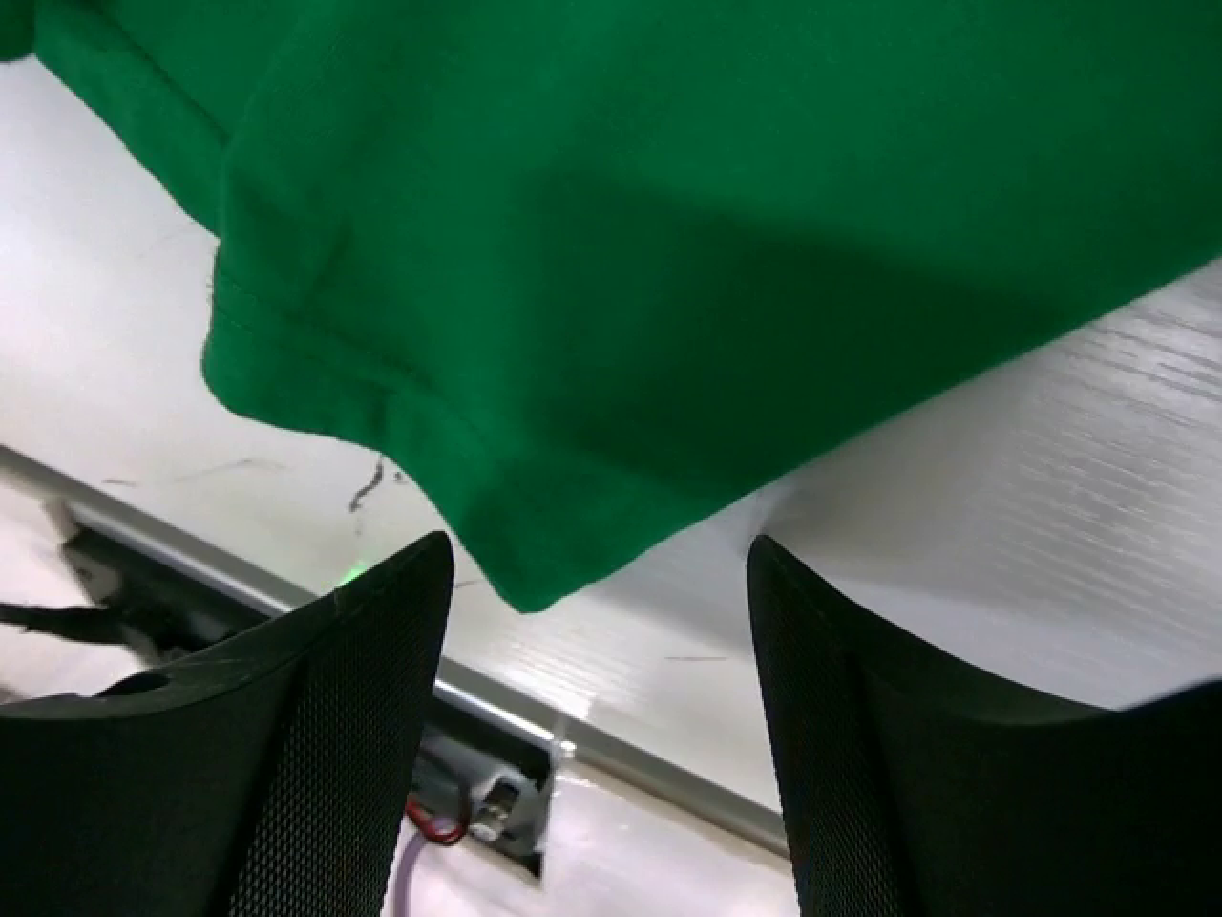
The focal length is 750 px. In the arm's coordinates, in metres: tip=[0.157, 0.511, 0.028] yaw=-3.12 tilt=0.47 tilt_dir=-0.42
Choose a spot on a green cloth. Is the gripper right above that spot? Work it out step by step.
Green cloth: pixel (600, 258)
Going straight down, the gripper lands at: (600, 546)
Gap right in the image ≈ -0.001 m
Gap up in the image ≈ 0.058 m
Image right, in the arm's axes = (cos(yaw), sin(yaw)) = (cos(-3.12), sin(-3.12)) = (-1.000, -0.022)
Image up, in the arm's axes = (-sin(yaw), cos(yaw)) = (0.022, -1.000)
Move = gap right × image right + gap up × image up = -0.001 × (-1.000, -0.022) + 0.058 × (0.022, -1.000) = (0.002, -0.058) m
Goal = tip + move = (0.157, 0.511) + (0.002, -0.058) = (0.159, 0.453) m
Distance to move = √(0.002² + (-0.058)²) = 0.058 m
Lined up (within 0.02 m)? 0.058 ≥ 0.02, so no
